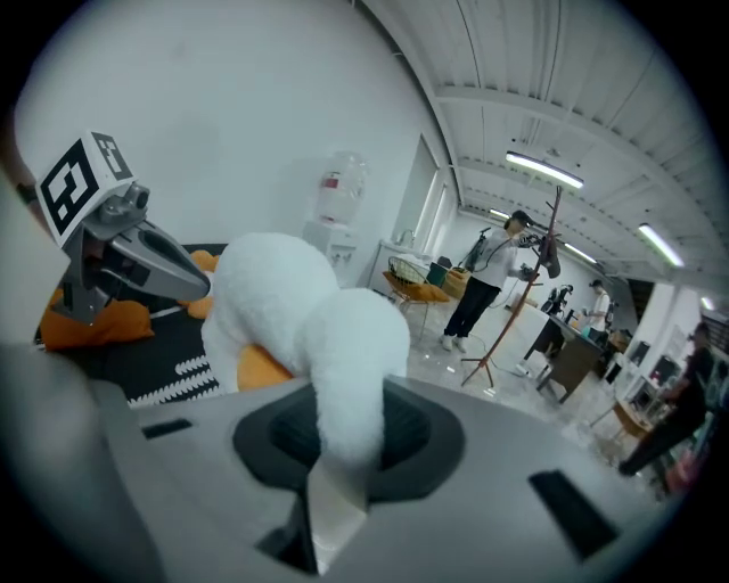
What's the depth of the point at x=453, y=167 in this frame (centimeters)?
319.9 cm from the camera.

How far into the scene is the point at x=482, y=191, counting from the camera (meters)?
About 4.163 m from the camera.

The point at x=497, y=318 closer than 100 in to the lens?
No

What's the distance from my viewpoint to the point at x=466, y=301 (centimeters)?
Maybe 165.3 cm.

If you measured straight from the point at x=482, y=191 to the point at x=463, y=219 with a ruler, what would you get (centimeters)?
Roughly 111.5 cm in a straight line.

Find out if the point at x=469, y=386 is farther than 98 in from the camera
No

